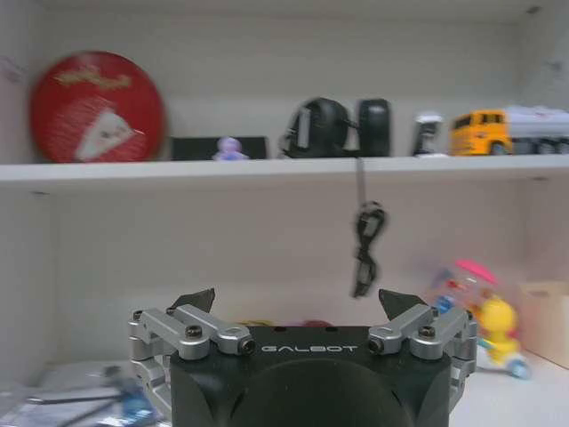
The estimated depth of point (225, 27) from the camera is 66cm.
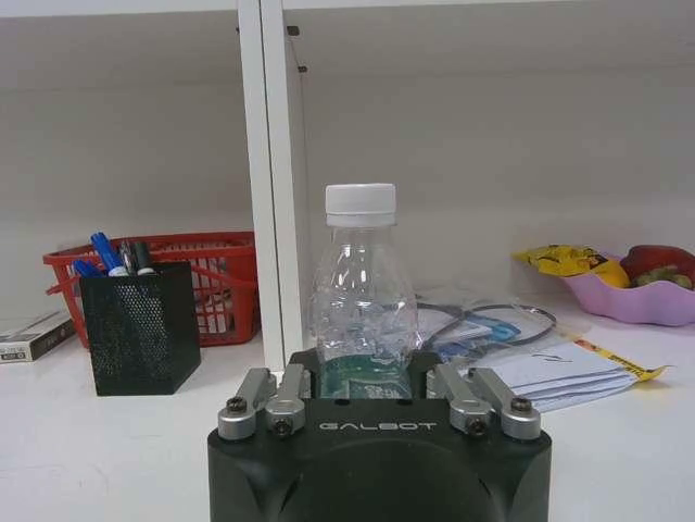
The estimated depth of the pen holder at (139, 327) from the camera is 37cm.
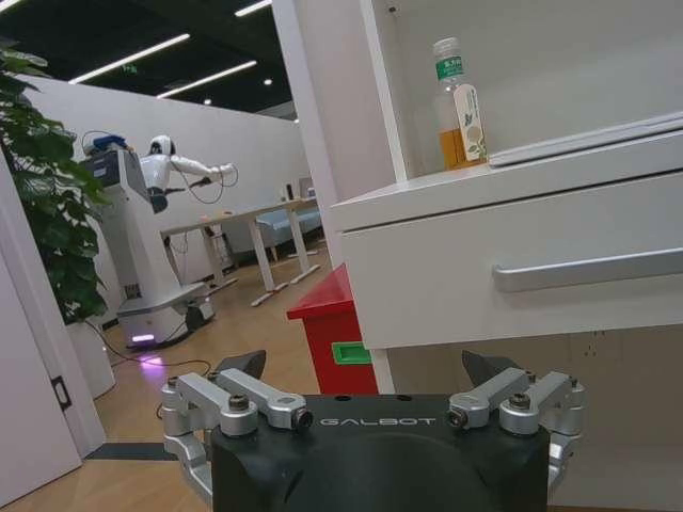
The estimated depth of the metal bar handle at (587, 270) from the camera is 32cm.
